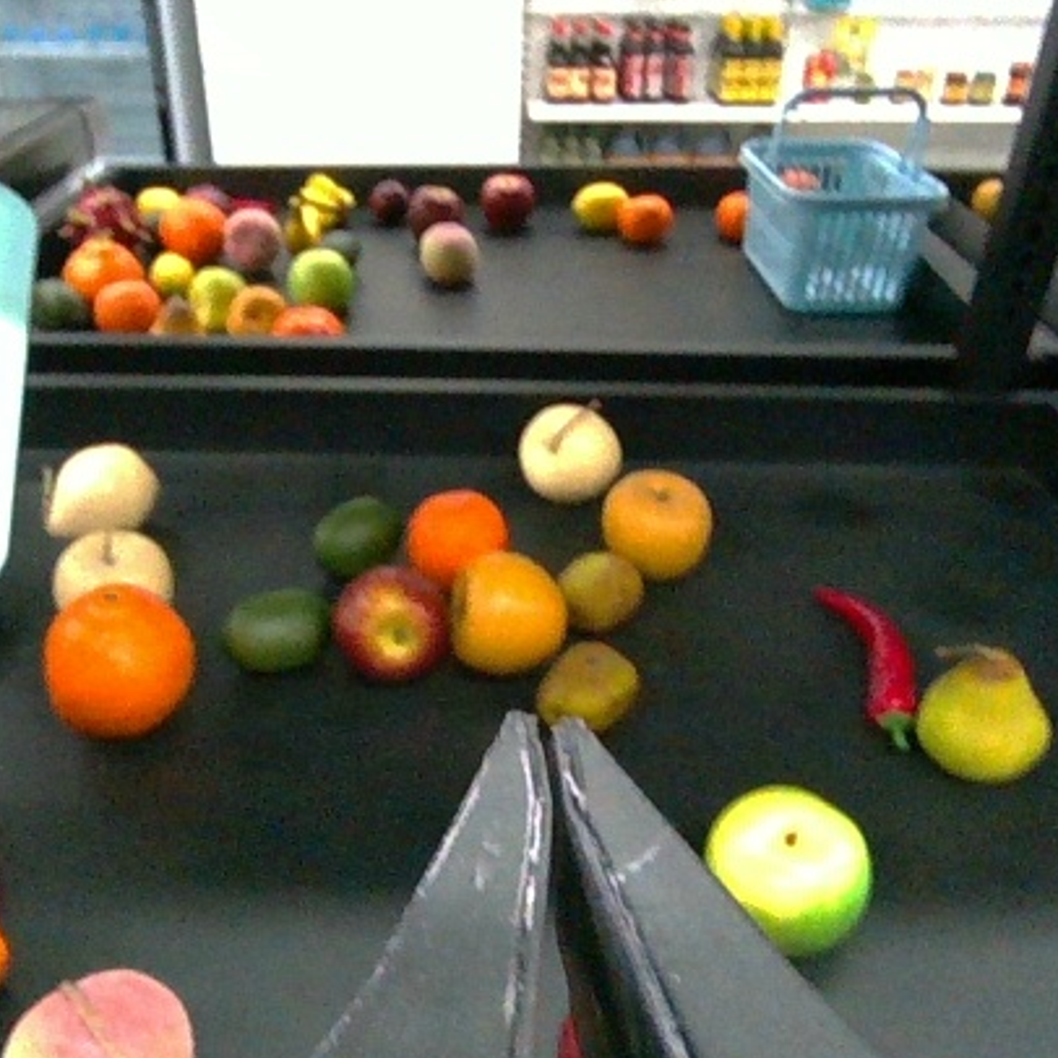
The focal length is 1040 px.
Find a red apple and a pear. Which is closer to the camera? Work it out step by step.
Red apple: pixel (386, 621), depth ≈ 72.5 cm
Pear: pixel (981, 715), depth ≈ 65.2 cm
Comparison: 65.2 < 72.5
Closer to the camera: pear
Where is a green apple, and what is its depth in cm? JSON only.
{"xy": [788, 869], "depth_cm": 55.0}
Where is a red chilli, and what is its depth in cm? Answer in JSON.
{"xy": [879, 650], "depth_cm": 75.5}
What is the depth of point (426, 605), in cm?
73.9
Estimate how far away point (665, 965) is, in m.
0.068
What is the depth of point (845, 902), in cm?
54.5
